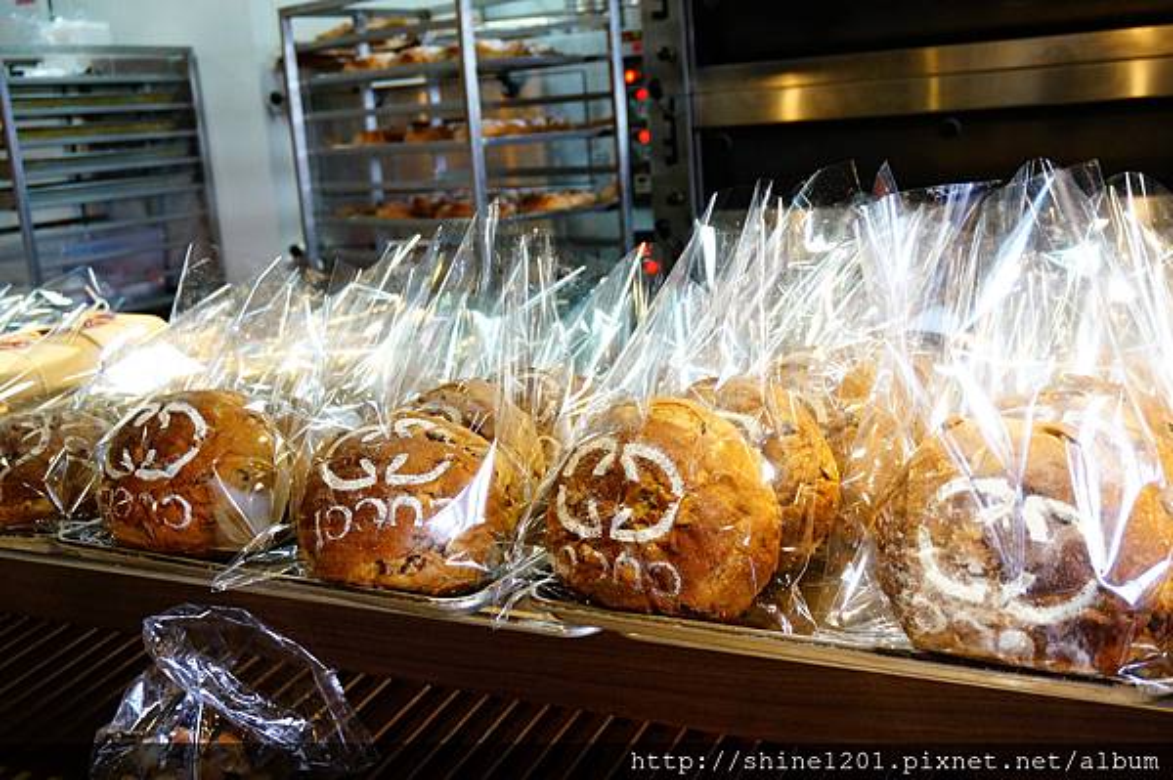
How far off is the metal baking tray at (x=284, y=583) from whoever took this picture, in mm? -> 1166 mm.
Can you see whether the tray of pastry at (x=436, y=67) or the round bread loaf at (x=665, y=515) is farther from the camera? -> The tray of pastry.
what depth is the clear plastic wrapping at (x=1031, y=438) at
Measure in mm. -> 1012 mm.
How far from the camera would you say point (x=794, y=575) is, in mm? -> 1117 mm.
How far apart, point to point, are the clear plastic wrapping at (x=1031, y=438) and the metal baking tray at (x=284, y=583), in mm? -> 503 mm.
